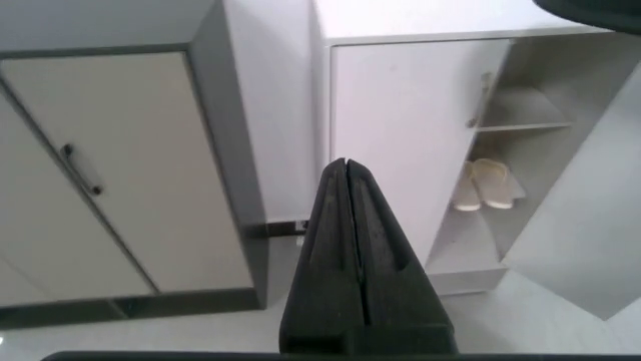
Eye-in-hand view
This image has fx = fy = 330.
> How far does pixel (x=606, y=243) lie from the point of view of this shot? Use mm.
781 mm.
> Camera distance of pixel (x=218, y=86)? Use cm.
61.5 cm.
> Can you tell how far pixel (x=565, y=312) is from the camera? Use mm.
1088 mm.
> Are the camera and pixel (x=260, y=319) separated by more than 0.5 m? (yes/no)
Yes.
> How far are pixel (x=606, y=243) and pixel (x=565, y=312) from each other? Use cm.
43.7 cm.
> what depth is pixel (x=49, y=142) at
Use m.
0.562 m.
